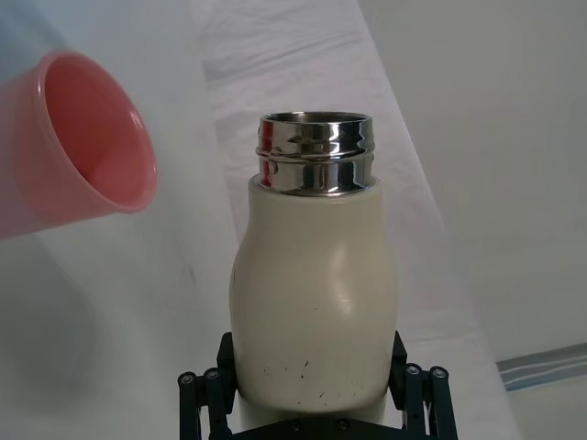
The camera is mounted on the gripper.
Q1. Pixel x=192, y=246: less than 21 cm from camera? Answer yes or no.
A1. No.

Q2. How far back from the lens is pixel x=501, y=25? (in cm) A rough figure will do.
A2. 79 cm.

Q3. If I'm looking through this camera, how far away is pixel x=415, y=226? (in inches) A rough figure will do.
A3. 22 in.

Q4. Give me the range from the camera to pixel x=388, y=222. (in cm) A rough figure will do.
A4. 57 cm.

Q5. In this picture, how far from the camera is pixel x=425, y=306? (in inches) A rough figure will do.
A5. 21 in.

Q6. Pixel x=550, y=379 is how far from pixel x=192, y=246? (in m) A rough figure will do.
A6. 0.69 m.

